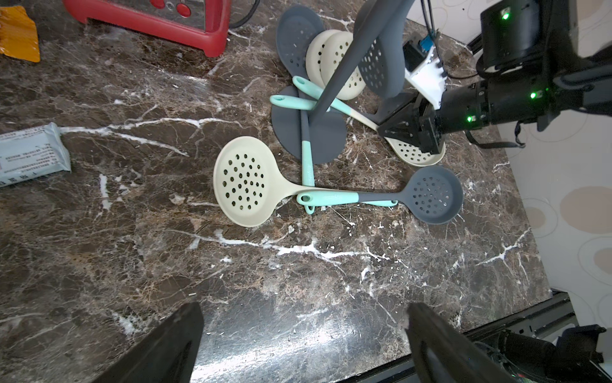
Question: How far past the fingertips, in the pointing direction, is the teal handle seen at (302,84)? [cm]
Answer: about 30.6 centimetres

